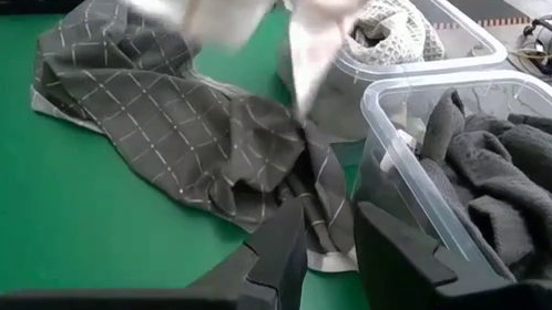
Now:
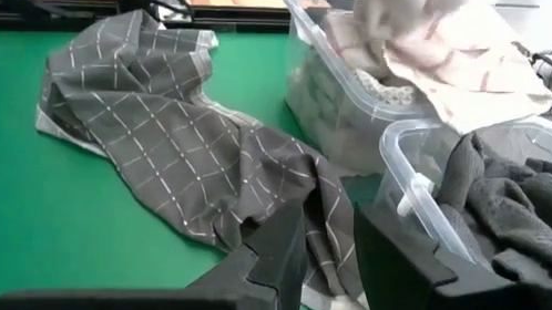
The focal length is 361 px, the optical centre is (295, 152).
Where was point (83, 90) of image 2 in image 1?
[75, 68]
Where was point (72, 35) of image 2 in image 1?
[61, 16]
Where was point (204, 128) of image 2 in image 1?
[195, 101]
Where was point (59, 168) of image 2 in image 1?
[57, 145]
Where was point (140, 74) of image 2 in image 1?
[130, 51]
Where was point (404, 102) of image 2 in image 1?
[384, 61]
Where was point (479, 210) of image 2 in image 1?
[458, 162]
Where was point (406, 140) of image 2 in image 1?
[386, 98]
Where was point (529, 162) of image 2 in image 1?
[511, 117]
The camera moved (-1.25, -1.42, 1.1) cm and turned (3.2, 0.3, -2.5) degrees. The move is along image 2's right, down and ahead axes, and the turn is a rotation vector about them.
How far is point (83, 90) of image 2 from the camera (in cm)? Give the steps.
In image 1: (75, 68)
Lens distortion: small
Corrected for the turn = (75, 68) rotated by (-3.2, -0.3, 2.5) degrees = (78, 79)
Parallax in y = 79 - 90 = -11 px
Pixels from centre = 79 - 152 = -73 px
Depth = (focal length · move down - pixels from centre · move ahead) / parallax = (361 · (-1.42) - (-73) · 1.1) / (-11) = (-512.62 - (-80.3)) / (-11) = -432.32 / (-11) = 39.3 cm
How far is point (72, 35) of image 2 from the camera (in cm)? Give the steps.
In image 1: (61, 16)
Lens distortion: small
Corrected for the turn = (61, 16) rotated by (-3.2, -0.3, 2.5) degrees = (69, 28)
Parallax in y = 28 - 35 = -7 px, too small to triangulate
Depth ≈ 55.2 cm
